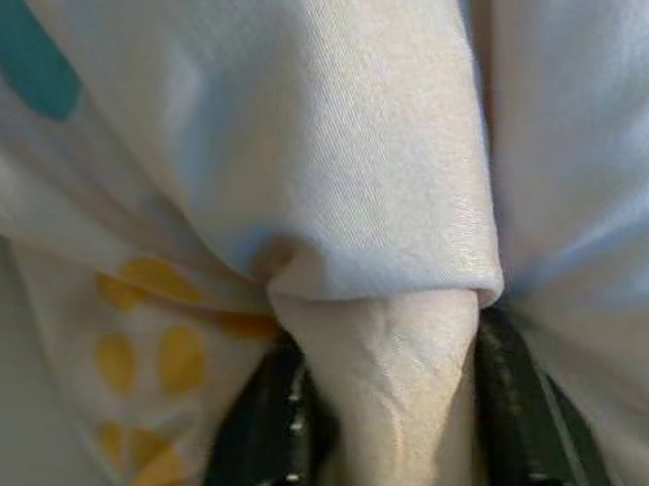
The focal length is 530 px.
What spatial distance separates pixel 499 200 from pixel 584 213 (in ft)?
0.042

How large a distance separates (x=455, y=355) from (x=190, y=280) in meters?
0.049

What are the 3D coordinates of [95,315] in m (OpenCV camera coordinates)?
(-0.044, 0.014, 0.105)

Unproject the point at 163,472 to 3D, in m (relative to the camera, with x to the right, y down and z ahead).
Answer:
(-0.030, 0.043, 0.102)

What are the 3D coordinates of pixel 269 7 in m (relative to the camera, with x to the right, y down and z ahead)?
(-0.006, -0.027, 0.060)

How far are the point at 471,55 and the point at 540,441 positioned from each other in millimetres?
53

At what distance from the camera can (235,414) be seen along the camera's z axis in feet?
0.246

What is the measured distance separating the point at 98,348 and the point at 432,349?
0.065 m

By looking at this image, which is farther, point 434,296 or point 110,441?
point 110,441

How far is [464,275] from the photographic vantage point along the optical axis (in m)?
0.081

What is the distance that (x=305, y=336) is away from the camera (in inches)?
3.22

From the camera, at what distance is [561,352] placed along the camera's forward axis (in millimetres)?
84

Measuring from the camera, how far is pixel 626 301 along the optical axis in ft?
0.254

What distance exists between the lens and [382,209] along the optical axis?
0.071 meters

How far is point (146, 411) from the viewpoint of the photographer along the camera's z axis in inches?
4.29

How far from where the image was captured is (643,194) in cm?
7.6

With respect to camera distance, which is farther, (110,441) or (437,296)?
(110,441)

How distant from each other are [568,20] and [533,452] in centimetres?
5.7

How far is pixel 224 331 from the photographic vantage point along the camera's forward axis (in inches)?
3.93

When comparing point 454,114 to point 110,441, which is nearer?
point 454,114

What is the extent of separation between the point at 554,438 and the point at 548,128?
43 millimetres
